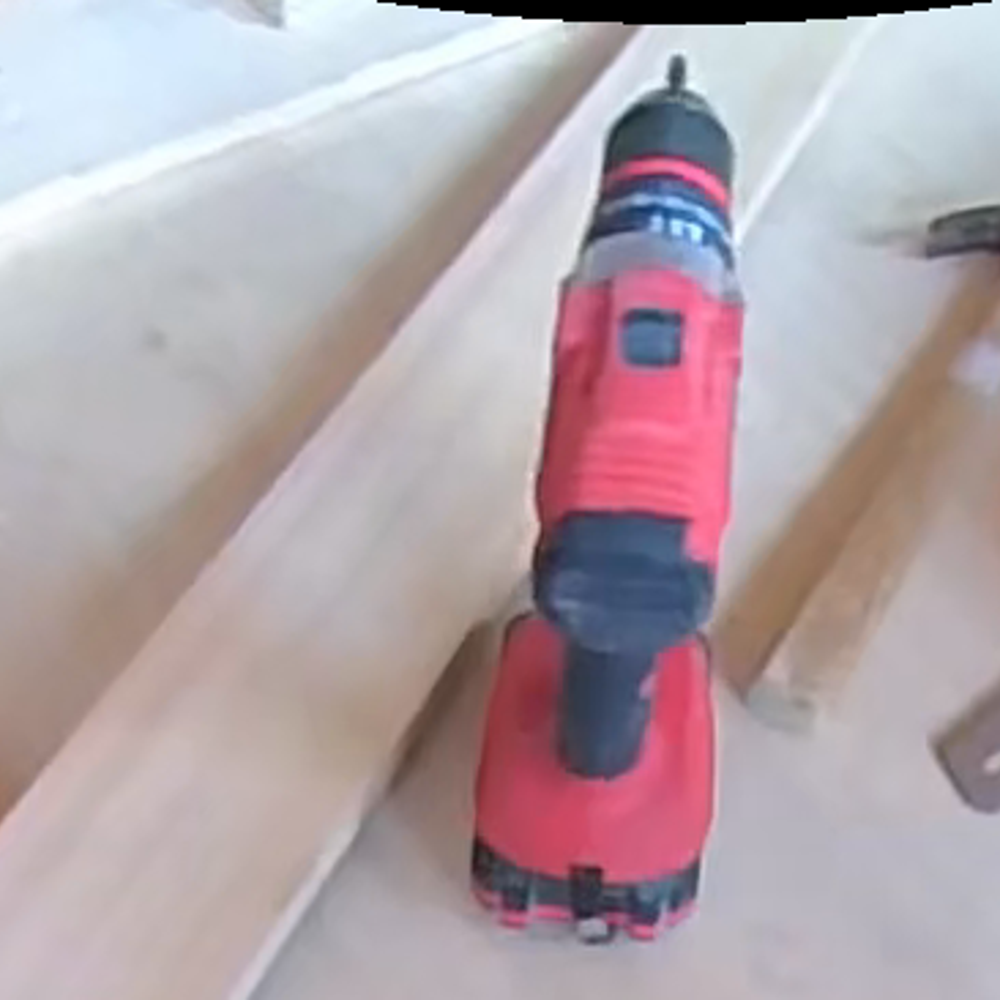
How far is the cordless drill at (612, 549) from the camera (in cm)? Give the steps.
Edges: (680, 56), (533, 924)
Physical size ~ 28.7 cm
Size in pixels = sqrt((680 - 533)**2 + (924 - 56)**2) = 880 px
Focal length ~ 1820 px
Distance = focal length * physical size / size in pixels = 1820 * 28.7 / 880 = 59.4 cm
